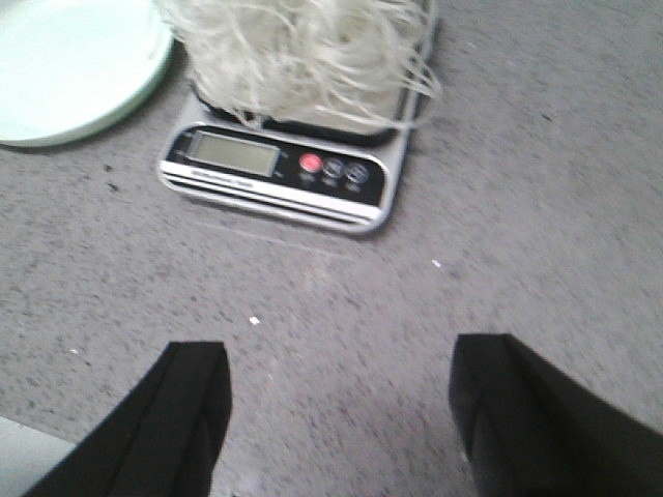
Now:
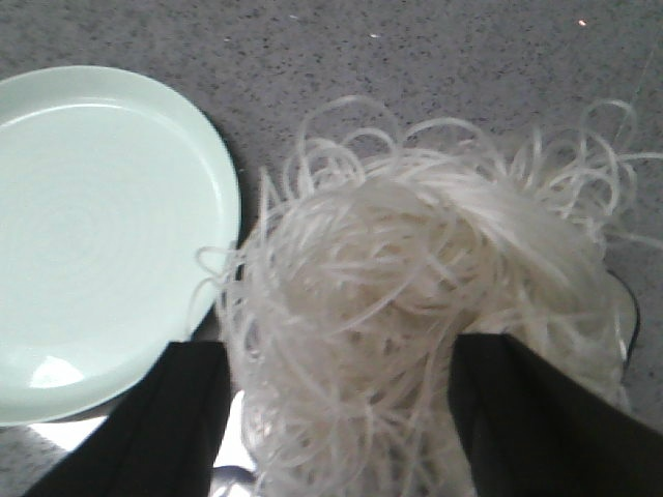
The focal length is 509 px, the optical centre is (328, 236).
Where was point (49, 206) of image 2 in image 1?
[51, 47]
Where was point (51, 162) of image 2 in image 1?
[48, 25]
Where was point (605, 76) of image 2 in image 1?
out of view
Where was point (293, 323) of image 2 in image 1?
out of view
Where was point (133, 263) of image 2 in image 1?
[111, 64]
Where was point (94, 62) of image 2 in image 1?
out of view
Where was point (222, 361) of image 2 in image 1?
on the gripper
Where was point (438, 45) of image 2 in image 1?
out of view
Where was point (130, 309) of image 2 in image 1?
[114, 85]
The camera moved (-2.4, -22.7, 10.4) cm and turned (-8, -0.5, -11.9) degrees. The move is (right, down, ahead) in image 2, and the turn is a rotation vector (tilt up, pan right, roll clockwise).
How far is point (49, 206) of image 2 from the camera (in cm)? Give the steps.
Same point in image 1: (51, 47)
Lens distortion: small
Without the rotation = (51, 47) rotated by (8, 0.5, 11.9) degrees = (92, -95)
Parallax in y = -95 - 206 = -301 px
Pixels from centre = -95 - 236 = -331 px
Depth = (focal length × move down - pixels from centre × move ahead) / parallax = (509 × (-22.7) - (-331) × 10.4) / (-301) = (-11554.3 - (-3442.4)) / (-301) = -8111.9 / (-301) = 26.9 cm
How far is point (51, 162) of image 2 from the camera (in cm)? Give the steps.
Same point in image 1: (48, 25)
Lens distortion: small
Without the rotation = (48, 25) rotated by (8, 0.5, 11.9) degrees = (92, -121)
Parallax in y = -121 - 162 = -283 px
Pixels from centre = -121 - 236 = -357 px
Depth = (focal length × move down - pixels from centre × move ahead) / parallax = (509 × (-22.7) - (-357) × 10.4) / (-283) = (-11554.3 - (-3712.8)) / (-283) = -7841.5 / (-283) = 27.7 cm
